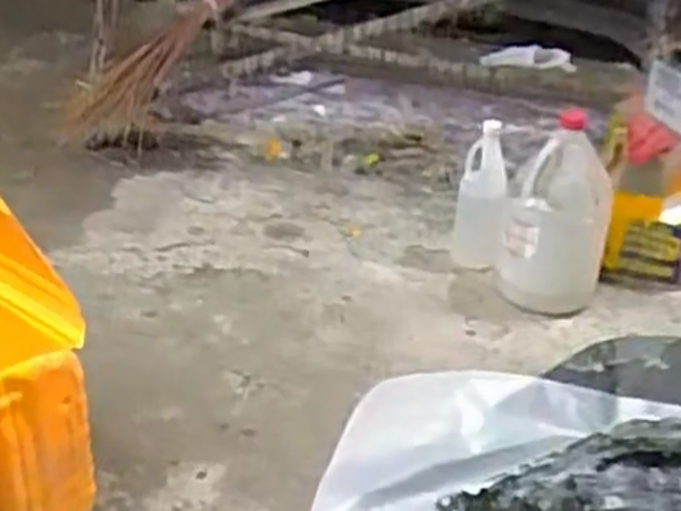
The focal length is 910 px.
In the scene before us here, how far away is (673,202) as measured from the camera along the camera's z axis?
65.39 inches

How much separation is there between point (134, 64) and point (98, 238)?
0.386m

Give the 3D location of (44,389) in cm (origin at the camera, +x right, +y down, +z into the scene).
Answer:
(-27.7, 12.5, 85.7)

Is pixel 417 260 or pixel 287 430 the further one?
pixel 417 260

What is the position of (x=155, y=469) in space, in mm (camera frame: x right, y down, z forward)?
(-222, 256, 1095)

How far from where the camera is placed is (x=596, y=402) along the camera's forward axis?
0.750m

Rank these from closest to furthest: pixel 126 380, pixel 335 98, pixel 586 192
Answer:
pixel 126 380 < pixel 586 192 < pixel 335 98

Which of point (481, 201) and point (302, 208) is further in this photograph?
point (302, 208)

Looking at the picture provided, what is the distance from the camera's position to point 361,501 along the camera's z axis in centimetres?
70.0

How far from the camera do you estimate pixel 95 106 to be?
1.878m

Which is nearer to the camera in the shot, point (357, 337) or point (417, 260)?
point (357, 337)

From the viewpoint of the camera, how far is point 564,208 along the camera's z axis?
143.9 cm

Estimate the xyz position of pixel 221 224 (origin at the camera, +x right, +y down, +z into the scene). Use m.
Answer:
(-0.221, -0.058, 1.698)

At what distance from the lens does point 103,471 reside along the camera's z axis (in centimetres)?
107.3

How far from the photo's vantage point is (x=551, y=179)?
4.793 feet

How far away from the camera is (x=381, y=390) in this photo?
2.652ft

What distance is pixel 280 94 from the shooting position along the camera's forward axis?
243.5 centimetres

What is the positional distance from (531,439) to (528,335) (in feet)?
2.497

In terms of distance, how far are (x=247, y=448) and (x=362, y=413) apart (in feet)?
1.305

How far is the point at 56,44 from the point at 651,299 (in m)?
1.745

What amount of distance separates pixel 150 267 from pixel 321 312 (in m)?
0.295

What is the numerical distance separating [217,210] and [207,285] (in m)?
0.300

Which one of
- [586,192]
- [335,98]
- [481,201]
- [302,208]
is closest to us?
[586,192]
